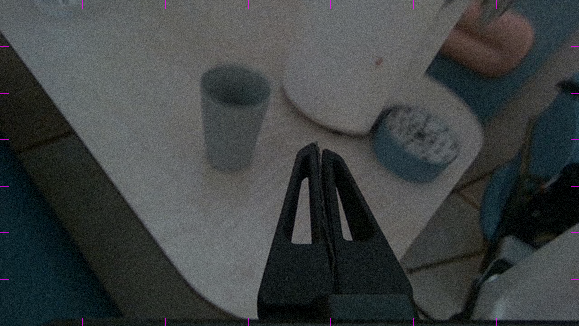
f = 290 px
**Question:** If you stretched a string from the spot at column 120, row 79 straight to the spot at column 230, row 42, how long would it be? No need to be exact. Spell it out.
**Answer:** twenty-three centimetres

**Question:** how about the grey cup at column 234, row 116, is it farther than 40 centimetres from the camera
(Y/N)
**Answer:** N

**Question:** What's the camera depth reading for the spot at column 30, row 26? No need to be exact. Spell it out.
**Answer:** forty-nine centimetres

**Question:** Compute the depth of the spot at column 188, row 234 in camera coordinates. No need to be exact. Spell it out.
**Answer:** thirty-two centimetres

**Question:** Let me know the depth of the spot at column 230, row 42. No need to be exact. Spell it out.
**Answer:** fifty-nine centimetres

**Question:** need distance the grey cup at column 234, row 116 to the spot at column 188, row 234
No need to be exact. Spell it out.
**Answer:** fourteen centimetres

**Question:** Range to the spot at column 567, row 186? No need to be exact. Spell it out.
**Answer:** fifty centimetres

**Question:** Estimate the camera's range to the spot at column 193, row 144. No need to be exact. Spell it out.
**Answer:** forty centimetres

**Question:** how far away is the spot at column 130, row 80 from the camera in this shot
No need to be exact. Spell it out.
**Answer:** forty-six centimetres

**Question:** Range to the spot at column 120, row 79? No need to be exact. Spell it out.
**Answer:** forty-five centimetres

